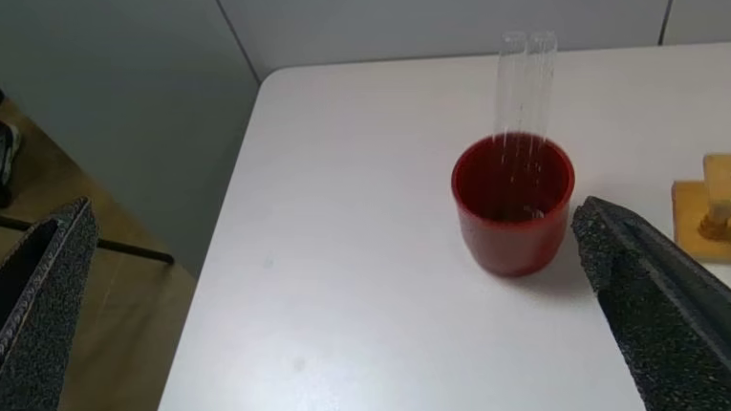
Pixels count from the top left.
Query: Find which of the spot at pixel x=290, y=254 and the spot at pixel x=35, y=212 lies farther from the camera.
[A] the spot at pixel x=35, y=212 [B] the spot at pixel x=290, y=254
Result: [A]
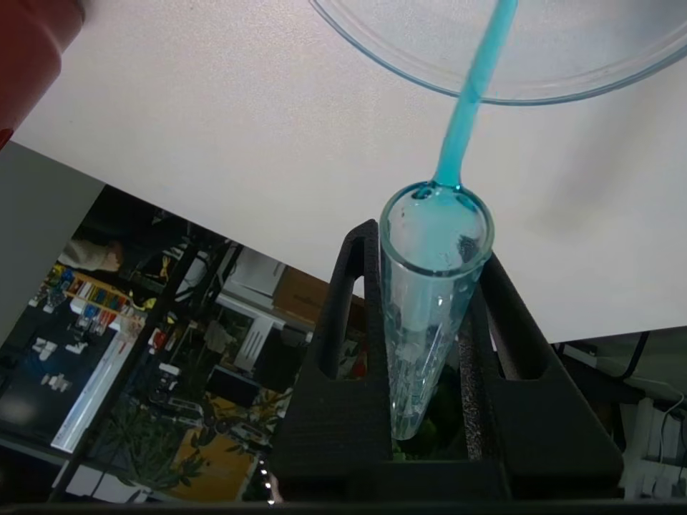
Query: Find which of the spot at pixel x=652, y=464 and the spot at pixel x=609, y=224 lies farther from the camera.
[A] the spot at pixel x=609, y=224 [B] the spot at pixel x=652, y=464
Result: [B]
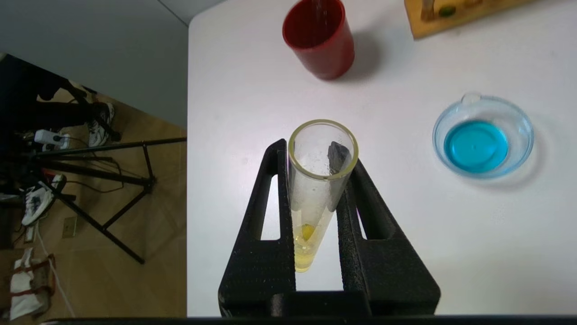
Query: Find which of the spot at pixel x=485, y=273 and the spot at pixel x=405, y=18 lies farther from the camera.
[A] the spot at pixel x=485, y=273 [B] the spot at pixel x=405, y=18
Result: [B]
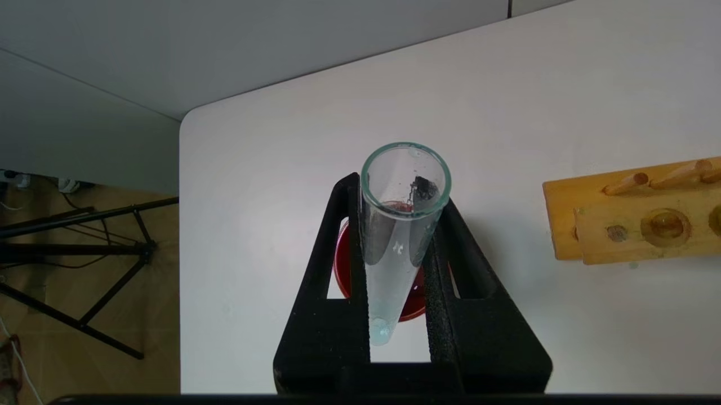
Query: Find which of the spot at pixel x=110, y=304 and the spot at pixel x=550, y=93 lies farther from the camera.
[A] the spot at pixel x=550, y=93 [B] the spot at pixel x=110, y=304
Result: [B]
